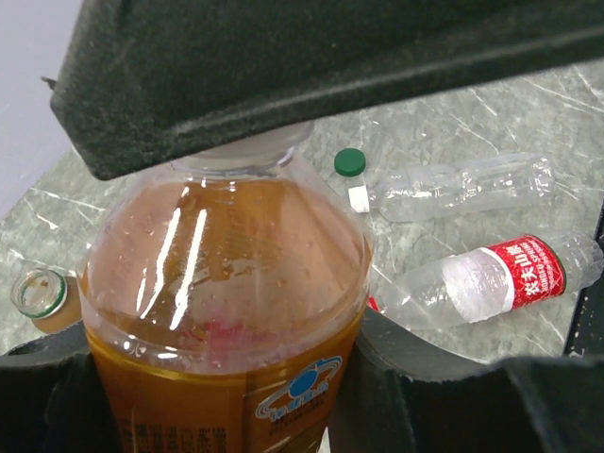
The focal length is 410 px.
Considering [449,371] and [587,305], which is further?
[587,305]

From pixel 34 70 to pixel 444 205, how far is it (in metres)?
0.575

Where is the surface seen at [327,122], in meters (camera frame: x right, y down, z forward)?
(0.036, -0.149, 0.588)

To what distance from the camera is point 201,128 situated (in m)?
0.051

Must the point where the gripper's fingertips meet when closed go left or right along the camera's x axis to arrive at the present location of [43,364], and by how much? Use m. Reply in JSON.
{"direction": "left", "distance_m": 0.019}

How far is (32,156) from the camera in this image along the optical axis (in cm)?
58.0

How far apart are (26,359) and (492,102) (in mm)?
627

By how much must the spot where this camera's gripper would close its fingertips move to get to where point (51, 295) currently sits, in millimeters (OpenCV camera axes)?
(-184, 38, 163)

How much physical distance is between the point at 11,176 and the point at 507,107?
0.708 m

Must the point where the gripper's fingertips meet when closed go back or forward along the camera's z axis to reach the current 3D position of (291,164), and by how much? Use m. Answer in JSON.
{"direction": "back", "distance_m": 0.074}

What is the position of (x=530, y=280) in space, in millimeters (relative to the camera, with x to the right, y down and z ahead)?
(207, 50, 388)

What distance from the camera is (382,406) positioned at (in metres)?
0.064

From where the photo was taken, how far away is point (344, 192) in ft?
1.713

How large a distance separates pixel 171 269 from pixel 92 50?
3.3 cm

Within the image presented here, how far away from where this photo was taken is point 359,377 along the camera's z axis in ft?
0.261

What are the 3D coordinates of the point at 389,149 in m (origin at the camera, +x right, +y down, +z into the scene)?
(0.114, -0.102, 0.552)

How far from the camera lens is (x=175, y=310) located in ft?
0.201

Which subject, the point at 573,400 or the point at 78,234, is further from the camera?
the point at 78,234

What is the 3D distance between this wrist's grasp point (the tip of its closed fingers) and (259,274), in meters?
0.084

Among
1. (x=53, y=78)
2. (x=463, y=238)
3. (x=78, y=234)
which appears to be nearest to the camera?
(x=463, y=238)

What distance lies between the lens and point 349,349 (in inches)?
3.36

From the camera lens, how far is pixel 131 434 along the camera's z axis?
0.260 ft

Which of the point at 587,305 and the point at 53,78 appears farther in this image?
the point at 53,78

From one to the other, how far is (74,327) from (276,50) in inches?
2.81

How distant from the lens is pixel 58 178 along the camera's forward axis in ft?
1.938

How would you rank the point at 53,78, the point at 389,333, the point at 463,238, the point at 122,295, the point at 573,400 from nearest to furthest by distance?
the point at 573,400 → the point at 122,295 → the point at 389,333 → the point at 463,238 → the point at 53,78

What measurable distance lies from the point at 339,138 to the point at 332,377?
0.517 m
